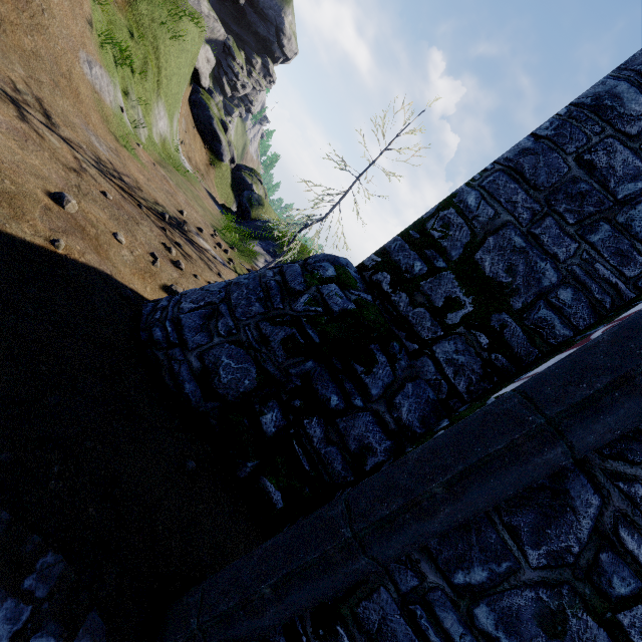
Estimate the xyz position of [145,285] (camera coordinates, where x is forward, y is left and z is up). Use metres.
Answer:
(5.71, 3.12, 0.63)

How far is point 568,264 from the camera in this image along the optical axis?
14.0ft

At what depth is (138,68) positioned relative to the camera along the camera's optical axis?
49.6 feet

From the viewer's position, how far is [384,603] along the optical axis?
2125mm

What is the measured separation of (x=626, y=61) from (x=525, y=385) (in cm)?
557

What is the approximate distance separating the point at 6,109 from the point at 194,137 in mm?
31882

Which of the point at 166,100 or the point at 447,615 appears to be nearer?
the point at 447,615

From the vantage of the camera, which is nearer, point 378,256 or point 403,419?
point 403,419

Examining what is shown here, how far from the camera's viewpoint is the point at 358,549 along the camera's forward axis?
2014mm

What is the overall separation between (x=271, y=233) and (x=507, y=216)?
18352 millimetres

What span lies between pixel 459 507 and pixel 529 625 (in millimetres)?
788

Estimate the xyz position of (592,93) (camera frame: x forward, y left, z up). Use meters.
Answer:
(4.53, -3.83, 3.20)

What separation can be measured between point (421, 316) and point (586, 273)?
2116 mm

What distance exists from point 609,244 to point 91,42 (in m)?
15.0

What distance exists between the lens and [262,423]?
4.32 m

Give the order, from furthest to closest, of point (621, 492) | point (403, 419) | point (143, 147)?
point (143, 147), point (403, 419), point (621, 492)

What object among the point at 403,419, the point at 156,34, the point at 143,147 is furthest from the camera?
the point at 156,34

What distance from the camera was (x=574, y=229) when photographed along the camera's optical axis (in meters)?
4.29

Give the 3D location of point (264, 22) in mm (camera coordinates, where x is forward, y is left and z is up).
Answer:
(65812, 11620, 61185)

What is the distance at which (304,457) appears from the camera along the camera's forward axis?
4.22 m

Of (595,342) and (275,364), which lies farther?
(275,364)

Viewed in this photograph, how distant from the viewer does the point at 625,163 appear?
422 centimetres

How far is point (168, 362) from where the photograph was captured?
424 centimetres
